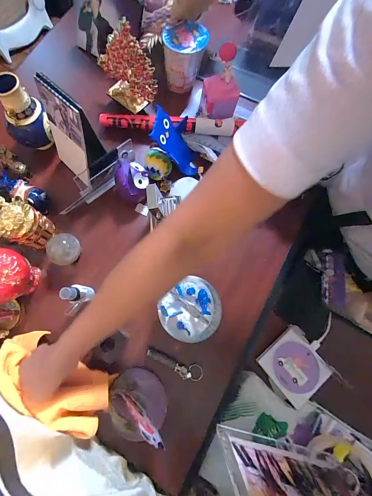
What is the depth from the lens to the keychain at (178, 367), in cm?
40.0
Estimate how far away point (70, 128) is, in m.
0.39
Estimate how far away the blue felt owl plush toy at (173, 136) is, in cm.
46.7
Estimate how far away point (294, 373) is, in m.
0.44
